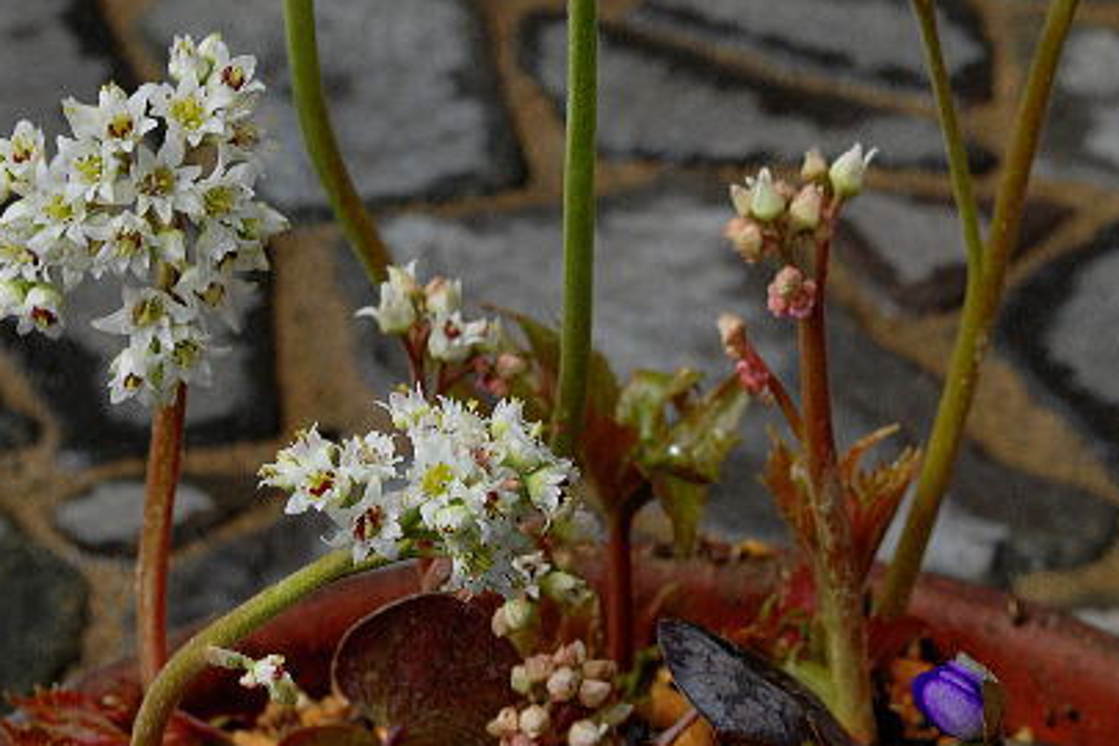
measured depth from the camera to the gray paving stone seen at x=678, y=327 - 85.0 cm
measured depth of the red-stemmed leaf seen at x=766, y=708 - 48.1 cm
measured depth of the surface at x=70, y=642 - 76.4 cm
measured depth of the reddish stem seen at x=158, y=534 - 52.7 cm
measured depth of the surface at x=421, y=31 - 95.6 cm
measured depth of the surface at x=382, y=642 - 50.9 cm
